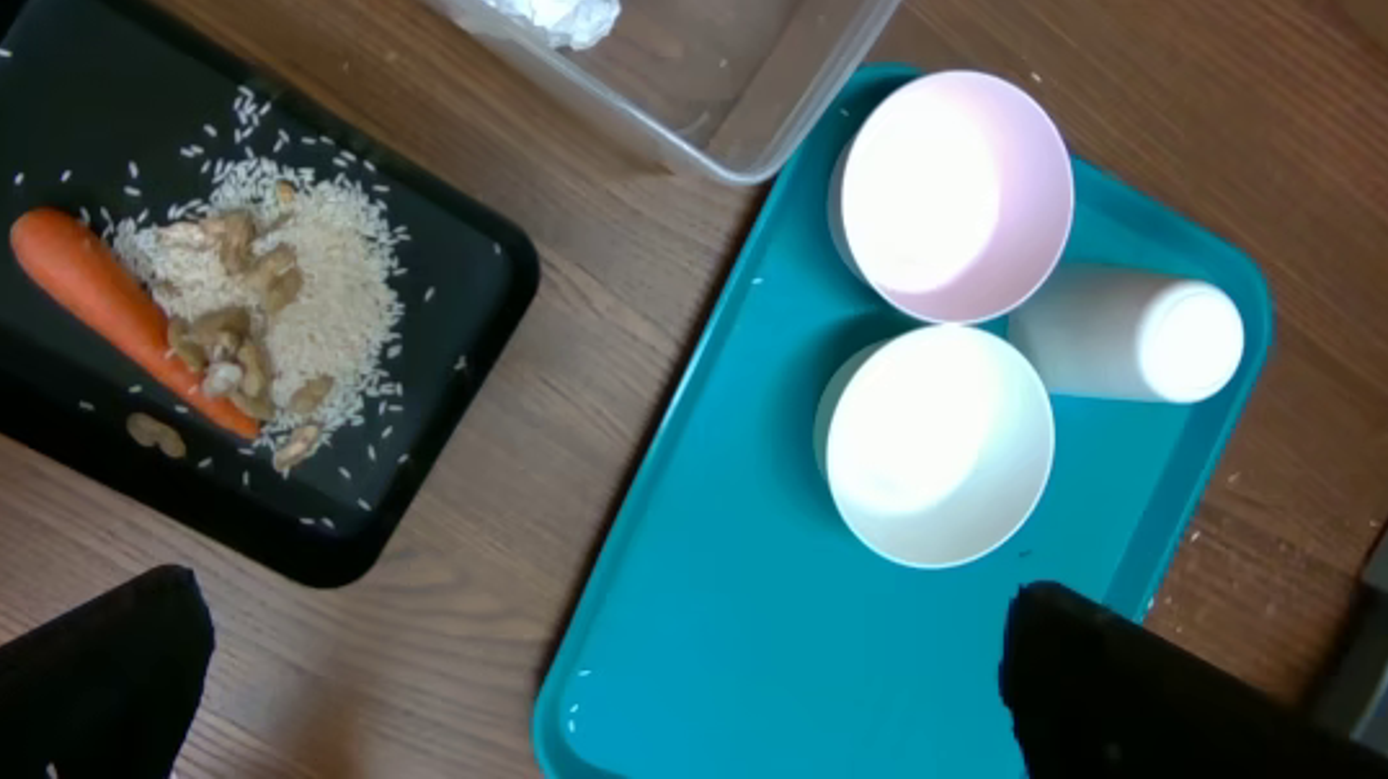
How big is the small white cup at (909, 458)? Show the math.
Actual size ~ 11.6 cm
Edge pixels: (832, 489), (1048, 403)
Size in the image = sqrt((1048 - 832)**2 + (489 - 403)**2) = 232 px
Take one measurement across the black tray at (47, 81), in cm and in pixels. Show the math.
Actual size ~ 19.7 cm
Edge pixels: (44, 450), (268, 81)
Size in the image = sqrt((268 - 44)**2 + (450 - 81)**2) = 432 px
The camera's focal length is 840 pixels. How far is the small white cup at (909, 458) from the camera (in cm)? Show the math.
Distance = focal length * actual size / size in the image = 840 * 11.6 / 232 = 42.0 cm
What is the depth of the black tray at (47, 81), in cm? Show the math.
Distance = focal length * actual size / size in the image = 840 * 19.7 / 432 = 38.3 cm
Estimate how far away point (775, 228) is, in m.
0.433
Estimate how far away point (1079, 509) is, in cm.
47.5
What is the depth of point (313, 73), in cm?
39.1
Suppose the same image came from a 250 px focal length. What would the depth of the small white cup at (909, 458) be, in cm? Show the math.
Distance = focal length * actual size / size in the image = 250 * 11.6 / 232 = 12.5 cm
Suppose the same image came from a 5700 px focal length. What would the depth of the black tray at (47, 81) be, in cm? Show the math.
Distance = focal length * actual size / size in the image = 5700 * 19.7 / 432 = 259.9 cm
